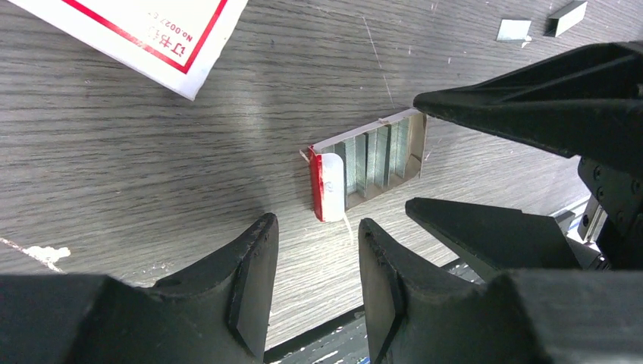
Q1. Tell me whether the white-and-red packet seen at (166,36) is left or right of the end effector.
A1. left

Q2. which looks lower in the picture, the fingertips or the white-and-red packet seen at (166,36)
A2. the fingertips

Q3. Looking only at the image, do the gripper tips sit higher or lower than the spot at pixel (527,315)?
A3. higher

